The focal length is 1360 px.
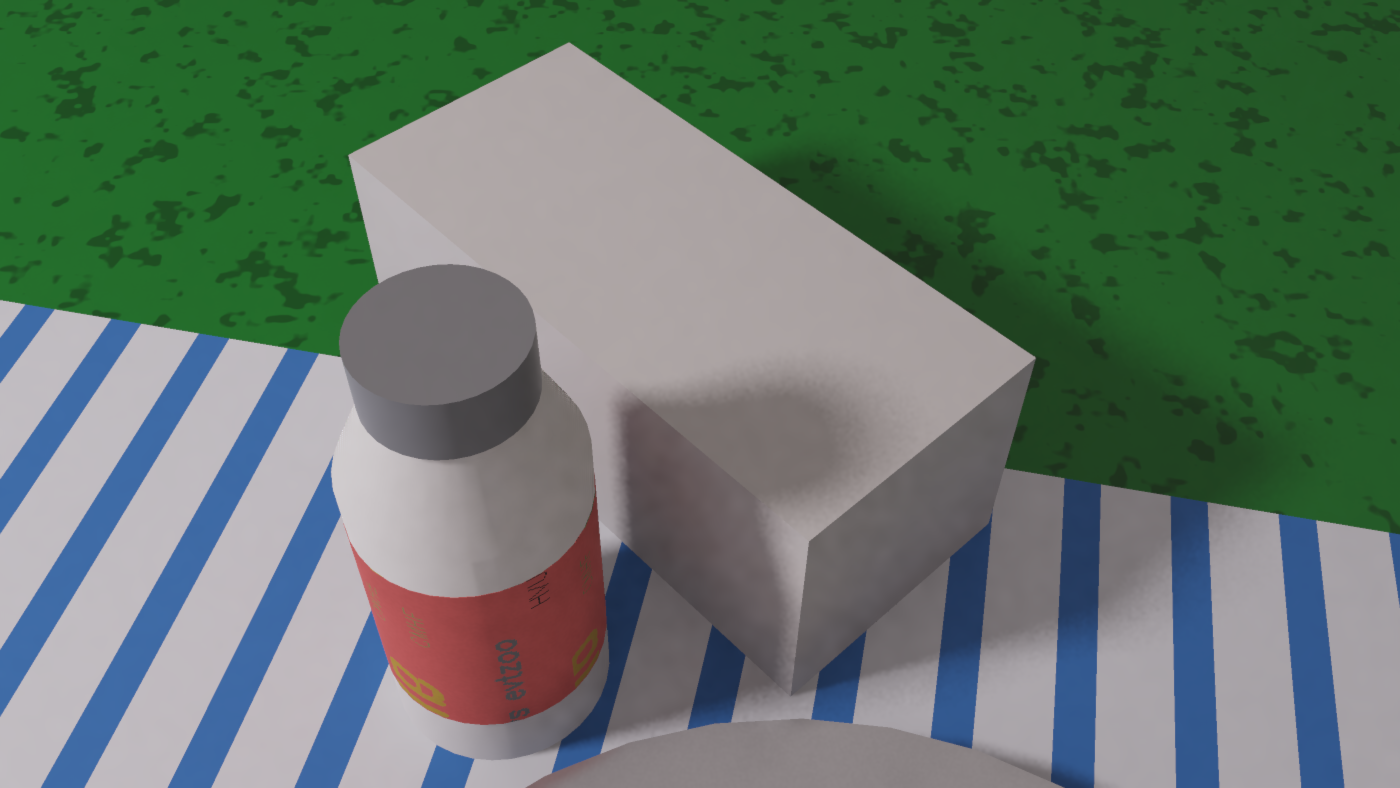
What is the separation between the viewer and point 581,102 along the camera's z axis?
0.320 meters

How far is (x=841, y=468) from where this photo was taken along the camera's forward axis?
24.9 centimetres

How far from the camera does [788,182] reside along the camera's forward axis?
15.26 inches

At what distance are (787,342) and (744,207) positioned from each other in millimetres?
41

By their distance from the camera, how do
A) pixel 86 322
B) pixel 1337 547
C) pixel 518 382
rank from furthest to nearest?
pixel 86 322, pixel 1337 547, pixel 518 382

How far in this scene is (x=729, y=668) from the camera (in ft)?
0.933

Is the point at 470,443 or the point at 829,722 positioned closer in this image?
the point at 470,443

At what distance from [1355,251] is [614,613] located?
22.9 cm

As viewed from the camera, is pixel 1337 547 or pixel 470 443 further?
pixel 1337 547

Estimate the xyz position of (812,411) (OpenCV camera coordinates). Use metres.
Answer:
(0.021, 0.003, 0.258)

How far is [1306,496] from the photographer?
31.6 centimetres

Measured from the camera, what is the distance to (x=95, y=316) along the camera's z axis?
0.350 meters

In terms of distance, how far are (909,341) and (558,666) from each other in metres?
0.093

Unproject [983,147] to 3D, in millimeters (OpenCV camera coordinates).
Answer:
(83, -72, 399)

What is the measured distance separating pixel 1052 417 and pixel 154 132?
26.9 cm

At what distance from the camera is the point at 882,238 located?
37.2 cm

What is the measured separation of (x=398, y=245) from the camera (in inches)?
12.31

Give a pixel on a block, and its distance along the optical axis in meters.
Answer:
(714, 352), 0.268 meters
